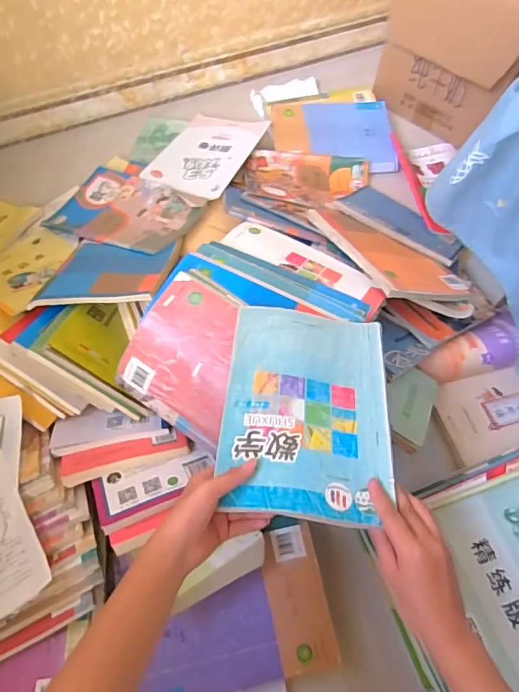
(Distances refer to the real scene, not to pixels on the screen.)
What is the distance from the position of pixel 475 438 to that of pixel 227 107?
0.91 metres

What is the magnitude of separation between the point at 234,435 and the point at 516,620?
37.5 centimetres

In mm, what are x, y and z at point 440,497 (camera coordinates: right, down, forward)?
(224, 189, 600)

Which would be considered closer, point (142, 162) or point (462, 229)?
point (462, 229)

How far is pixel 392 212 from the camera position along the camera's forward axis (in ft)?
3.05

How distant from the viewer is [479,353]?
30.84 inches

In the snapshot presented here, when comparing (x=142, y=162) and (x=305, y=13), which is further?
(x=305, y=13)

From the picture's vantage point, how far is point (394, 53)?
106.8cm

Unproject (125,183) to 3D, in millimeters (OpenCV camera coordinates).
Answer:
(-261, -316, 943)

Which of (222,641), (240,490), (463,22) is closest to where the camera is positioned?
(240,490)

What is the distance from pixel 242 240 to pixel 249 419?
34.8 cm

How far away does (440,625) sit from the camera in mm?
403

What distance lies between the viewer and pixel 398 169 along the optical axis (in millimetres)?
1023

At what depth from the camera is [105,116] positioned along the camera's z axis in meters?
1.12

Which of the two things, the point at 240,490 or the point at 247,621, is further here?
the point at 247,621

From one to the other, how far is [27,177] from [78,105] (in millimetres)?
198

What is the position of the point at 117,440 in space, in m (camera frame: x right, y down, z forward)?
(-0.190, 0.126, 0.644)

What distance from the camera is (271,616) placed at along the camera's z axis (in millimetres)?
604

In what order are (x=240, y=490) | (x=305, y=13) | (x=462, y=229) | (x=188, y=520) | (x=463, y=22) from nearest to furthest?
(x=188, y=520), (x=240, y=490), (x=462, y=229), (x=463, y=22), (x=305, y=13)

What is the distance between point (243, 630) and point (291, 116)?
0.98 metres

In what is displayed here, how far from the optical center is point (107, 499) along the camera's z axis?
1.933 ft

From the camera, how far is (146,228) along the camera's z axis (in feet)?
2.88

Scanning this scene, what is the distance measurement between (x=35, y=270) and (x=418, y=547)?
73.6cm
